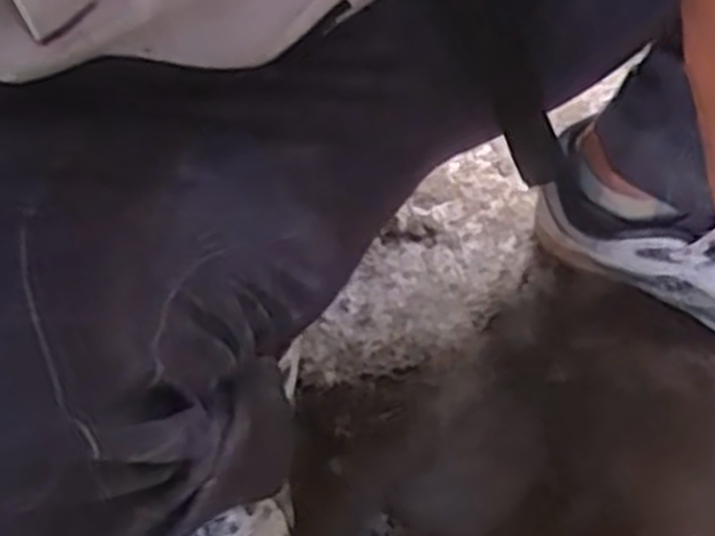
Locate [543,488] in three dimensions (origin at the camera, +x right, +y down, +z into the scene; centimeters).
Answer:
(11.2, 13.4, 57.7)

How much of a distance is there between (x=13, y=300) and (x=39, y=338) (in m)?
0.011

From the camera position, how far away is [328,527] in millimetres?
608

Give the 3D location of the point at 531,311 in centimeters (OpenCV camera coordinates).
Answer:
(11.8, 2.9, 65.3)

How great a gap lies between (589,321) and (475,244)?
10.7cm

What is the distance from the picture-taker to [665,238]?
1.821 feet

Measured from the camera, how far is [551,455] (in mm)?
589

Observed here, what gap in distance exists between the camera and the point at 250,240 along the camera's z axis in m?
0.355

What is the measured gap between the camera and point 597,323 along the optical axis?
24.90 inches

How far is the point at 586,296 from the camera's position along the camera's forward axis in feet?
2.111

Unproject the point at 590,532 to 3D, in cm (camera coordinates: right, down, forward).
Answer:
(13.7, 15.6, 55.9)

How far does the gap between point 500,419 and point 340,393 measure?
10.6 cm

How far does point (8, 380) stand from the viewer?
0.701 ft

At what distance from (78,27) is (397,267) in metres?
0.426

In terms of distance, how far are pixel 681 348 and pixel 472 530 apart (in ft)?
0.584

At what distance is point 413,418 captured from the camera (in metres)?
0.641

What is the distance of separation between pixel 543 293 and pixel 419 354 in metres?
0.093

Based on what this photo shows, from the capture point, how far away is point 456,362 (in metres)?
0.653
